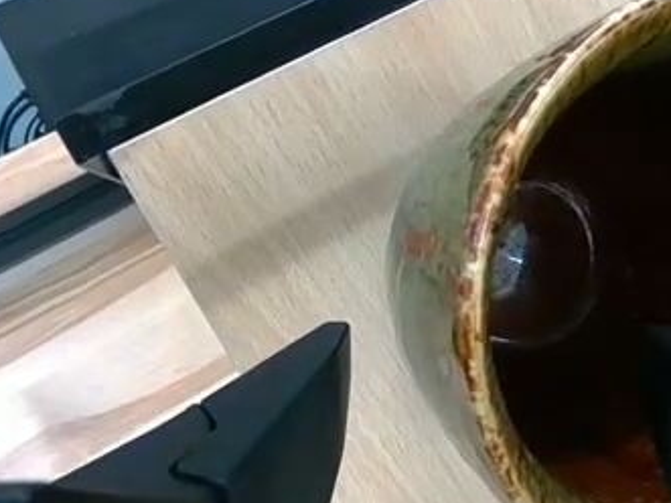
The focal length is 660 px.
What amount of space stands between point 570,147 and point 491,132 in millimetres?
86

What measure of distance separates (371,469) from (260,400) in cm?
13.6

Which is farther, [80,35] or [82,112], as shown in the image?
[80,35]

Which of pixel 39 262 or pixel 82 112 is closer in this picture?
pixel 82 112

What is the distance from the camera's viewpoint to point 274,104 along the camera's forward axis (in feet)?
0.64

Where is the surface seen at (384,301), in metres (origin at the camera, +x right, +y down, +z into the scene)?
(0.015, 0.015, 0.201)

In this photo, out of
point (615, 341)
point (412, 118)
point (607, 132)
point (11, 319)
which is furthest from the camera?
point (11, 319)

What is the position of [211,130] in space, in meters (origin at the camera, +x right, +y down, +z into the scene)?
(-0.034, -0.034, 0.194)

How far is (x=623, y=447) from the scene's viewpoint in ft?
0.46

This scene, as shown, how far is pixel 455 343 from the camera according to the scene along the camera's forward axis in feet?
0.28

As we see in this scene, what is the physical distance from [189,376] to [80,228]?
8.7 cm

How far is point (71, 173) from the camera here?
12.64 inches

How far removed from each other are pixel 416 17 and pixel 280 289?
9.1 centimetres

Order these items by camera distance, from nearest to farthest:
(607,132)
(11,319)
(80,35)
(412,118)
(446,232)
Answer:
(446,232) < (607,132) < (412,118) < (11,319) < (80,35)

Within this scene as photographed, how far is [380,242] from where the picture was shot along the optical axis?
0.20 metres

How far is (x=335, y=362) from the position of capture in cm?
9.4

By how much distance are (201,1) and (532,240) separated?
1.862 ft

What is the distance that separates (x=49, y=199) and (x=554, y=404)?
249 millimetres

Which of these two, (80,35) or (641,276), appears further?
(80,35)

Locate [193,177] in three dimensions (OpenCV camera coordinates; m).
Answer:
(-0.039, -0.021, 0.194)

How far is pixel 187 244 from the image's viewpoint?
0.20 meters

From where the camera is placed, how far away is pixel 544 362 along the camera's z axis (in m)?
0.19

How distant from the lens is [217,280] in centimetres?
19.6
